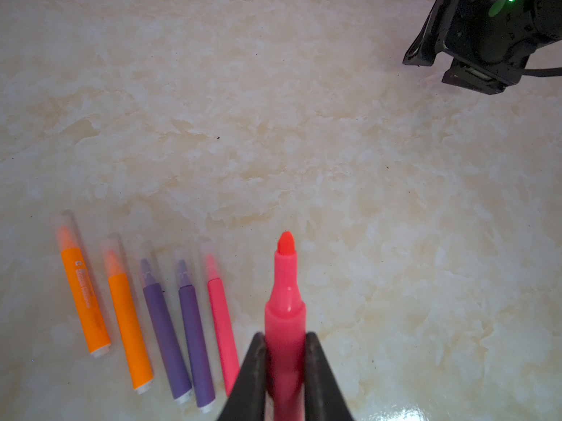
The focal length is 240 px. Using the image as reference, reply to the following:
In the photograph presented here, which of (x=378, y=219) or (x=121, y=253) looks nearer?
(x=121, y=253)

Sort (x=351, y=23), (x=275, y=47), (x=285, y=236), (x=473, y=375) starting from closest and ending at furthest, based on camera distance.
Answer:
(x=285, y=236), (x=473, y=375), (x=275, y=47), (x=351, y=23)

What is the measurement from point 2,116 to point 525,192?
653 millimetres

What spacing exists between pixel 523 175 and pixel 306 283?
0.333 m

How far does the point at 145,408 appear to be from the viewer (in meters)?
0.212

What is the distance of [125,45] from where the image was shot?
332 millimetres

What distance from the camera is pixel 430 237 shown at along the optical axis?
0.286 metres

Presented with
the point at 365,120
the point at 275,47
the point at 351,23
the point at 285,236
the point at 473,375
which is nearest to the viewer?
the point at 285,236

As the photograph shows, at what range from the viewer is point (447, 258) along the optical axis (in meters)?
0.280

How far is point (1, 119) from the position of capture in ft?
0.928

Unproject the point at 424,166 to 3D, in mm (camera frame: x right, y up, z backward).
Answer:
(190, 55, -316)

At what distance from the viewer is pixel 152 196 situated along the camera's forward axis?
0.888 feet

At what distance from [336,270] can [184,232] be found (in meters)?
0.167

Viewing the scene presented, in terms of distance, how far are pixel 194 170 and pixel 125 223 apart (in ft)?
0.293

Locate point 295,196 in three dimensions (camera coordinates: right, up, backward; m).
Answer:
(0.017, 0.016, -0.286)

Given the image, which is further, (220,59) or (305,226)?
(220,59)

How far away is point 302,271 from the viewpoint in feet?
0.853

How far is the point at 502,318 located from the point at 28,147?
0.555m

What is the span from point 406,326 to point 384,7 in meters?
0.469

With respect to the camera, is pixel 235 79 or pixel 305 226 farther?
pixel 235 79

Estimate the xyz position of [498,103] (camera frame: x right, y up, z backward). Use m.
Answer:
(0.333, 0.152, -0.364)

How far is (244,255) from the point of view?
26.0 cm

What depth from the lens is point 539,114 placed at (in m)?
0.365
